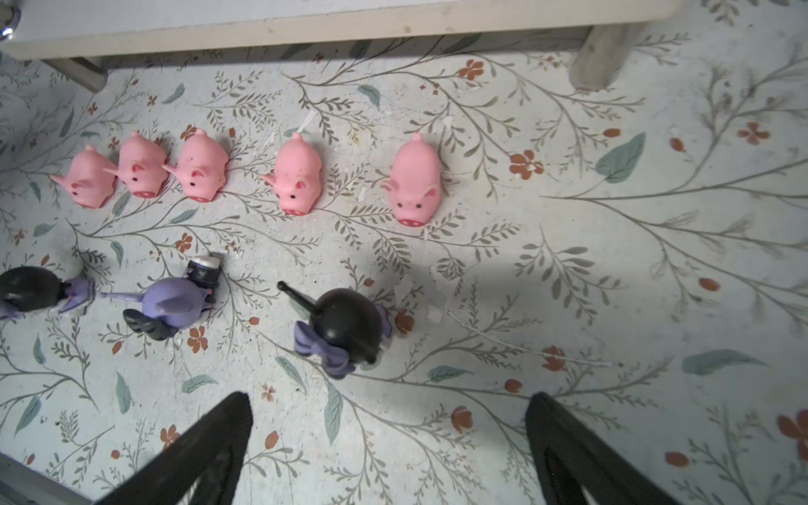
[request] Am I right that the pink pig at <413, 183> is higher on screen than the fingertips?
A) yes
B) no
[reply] A
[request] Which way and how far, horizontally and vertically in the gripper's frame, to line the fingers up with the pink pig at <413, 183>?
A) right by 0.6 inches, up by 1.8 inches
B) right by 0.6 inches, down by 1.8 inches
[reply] A
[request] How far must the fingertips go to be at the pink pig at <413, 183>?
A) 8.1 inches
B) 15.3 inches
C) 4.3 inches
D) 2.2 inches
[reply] C
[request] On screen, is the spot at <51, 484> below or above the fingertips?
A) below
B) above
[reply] A
